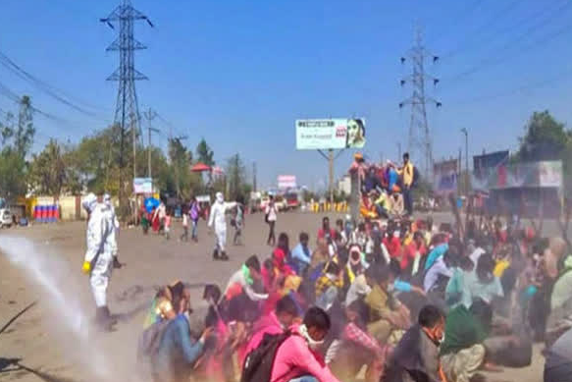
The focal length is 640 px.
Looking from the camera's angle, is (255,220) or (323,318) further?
(255,220)

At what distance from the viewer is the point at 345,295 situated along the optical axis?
27.8 ft

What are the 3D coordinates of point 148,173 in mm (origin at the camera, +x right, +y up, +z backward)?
(-14154, 1811, -65958)

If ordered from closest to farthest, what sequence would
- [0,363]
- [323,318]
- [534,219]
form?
[323,318] < [0,363] < [534,219]

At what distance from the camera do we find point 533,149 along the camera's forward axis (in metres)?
17.2

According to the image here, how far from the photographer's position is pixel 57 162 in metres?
68.5

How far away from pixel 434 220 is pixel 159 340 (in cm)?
1275

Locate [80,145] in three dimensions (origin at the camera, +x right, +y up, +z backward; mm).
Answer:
(-25289, 5554, -79101)

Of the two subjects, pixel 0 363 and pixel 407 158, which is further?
pixel 407 158

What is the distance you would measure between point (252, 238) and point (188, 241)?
279 cm

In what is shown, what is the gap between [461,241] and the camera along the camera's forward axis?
1171 cm

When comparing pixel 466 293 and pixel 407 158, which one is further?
pixel 407 158

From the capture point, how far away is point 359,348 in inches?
260

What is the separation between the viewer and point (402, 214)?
58.4ft

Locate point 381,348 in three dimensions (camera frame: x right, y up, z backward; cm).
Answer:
(100, -166, -668)

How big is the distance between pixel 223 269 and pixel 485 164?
7.30 m

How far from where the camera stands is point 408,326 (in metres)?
7.11

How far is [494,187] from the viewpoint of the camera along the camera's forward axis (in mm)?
15488

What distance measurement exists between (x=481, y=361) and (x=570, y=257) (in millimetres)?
2615

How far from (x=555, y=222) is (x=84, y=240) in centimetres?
2257

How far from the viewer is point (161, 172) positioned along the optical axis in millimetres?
77231

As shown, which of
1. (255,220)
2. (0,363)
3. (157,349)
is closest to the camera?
(157,349)

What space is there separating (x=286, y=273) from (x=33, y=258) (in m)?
13.6
